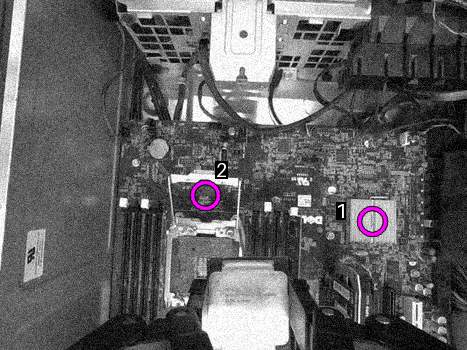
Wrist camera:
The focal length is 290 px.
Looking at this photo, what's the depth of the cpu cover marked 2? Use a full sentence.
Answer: In camera coordinates, the cpu cover marked 2 has a depth of 286 mm.
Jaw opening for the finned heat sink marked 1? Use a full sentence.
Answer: The physical width of the finned heat sink marked 1 comes out to 47 mm.
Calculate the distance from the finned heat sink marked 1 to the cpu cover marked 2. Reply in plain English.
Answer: Straight-line distance, the finned heat sink marked 1 to the cpu cover marked 2: 161 mm.
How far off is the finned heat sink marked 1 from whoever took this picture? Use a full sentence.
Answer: Seen from the camera, the finned heat sink marked 1 lies at a depth of 272 mm.
